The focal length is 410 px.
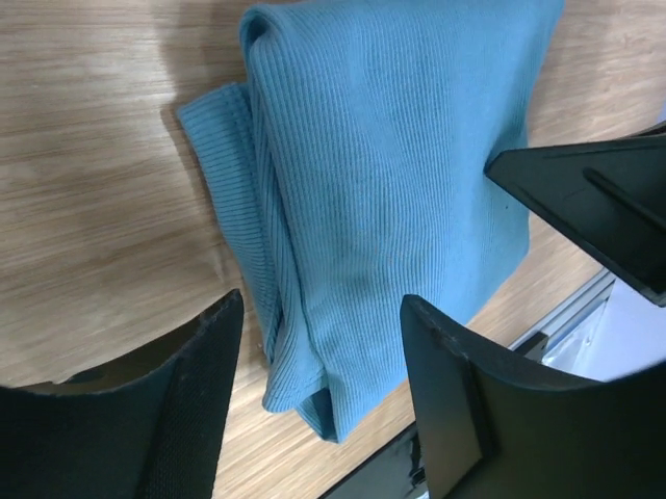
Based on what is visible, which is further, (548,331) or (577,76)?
(548,331)

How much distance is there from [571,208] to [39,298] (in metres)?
0.189

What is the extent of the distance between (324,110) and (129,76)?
0.053 metres

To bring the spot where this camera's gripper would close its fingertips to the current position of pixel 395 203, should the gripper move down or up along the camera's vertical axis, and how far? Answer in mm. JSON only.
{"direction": "up", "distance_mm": 35}

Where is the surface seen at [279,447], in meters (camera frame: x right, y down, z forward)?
(-0.029, 0.104, 0.216)

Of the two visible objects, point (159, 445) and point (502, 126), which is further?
point (502, 126)

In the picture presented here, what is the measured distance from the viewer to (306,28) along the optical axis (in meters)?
0.103

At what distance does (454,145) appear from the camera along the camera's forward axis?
149 mm

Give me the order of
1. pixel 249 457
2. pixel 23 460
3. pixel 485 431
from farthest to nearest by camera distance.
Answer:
1. pixel 249 457
2. pixel 485 431
3. pixel 23 460

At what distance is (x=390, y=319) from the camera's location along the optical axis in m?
0.169

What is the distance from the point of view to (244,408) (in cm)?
18.7

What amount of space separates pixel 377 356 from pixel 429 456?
0.209 feet

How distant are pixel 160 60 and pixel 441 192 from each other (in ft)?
0.338

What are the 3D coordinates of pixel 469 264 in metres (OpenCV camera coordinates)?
(0.064, 0.006, 0.193)

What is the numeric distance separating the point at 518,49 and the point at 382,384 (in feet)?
0.496

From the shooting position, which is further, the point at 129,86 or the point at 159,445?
the point at 129,86

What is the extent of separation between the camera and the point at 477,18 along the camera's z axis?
0.137 metres

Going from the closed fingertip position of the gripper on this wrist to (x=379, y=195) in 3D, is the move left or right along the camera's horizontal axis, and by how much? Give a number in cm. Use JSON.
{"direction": "right", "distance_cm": 1.9}

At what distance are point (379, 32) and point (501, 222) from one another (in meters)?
0.124

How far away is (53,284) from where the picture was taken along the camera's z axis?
11.7cm

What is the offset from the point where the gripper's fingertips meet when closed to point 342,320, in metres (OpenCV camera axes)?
(0.007, 0.009, 0.013)

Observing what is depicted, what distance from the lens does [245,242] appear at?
139 mm

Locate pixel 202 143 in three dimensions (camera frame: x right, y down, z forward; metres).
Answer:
(-0.039, -0.032, 0.120)

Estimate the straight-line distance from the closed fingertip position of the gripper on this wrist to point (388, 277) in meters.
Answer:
0.027

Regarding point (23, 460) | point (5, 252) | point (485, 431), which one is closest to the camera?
point (23, 460)

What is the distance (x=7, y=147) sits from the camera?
9.9 centimetres

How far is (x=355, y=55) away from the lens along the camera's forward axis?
0.113m
